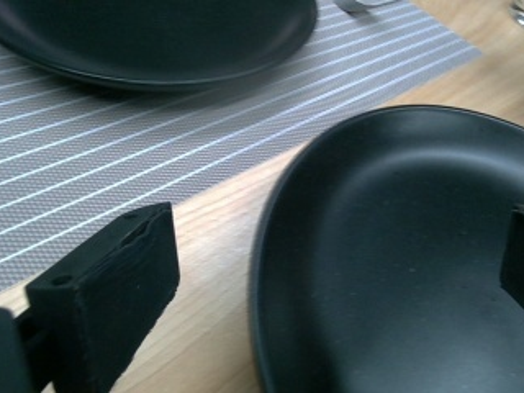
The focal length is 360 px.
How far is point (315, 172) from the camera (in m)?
0.158
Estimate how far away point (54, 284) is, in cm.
5.9
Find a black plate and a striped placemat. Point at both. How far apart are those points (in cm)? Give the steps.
Black plate: at (130, 45), depth ≈ 21.5 cm
Striped placemat: at (79, 151), depth ≈ 17.6 cm
Difference in the image plane ≈ 7.0 cm
Depth difference = 21.5 − 17.6 = 3.9 cm
Total distance = √(difference in the image plane² + depth difference²) = √(7.0² + 3.9²) = 8.0 cm
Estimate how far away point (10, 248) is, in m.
0.144
